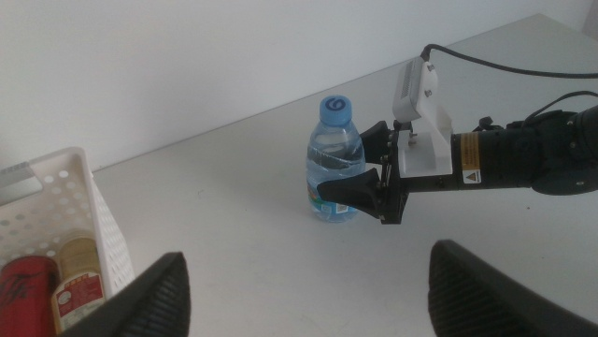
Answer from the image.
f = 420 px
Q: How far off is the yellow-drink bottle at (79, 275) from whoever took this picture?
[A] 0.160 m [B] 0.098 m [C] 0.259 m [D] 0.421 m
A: [D] 0.421 m
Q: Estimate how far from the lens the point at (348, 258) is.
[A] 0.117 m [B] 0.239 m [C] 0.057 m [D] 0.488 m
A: [D] 0.488 m
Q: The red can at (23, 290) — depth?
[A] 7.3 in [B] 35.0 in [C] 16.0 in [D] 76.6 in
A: [C] 16.0 in
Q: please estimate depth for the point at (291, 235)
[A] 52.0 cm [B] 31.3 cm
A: [A] 52.0 cm
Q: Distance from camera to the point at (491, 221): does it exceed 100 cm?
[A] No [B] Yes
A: [A] No
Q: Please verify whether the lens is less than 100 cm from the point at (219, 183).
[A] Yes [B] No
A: [A] Yes
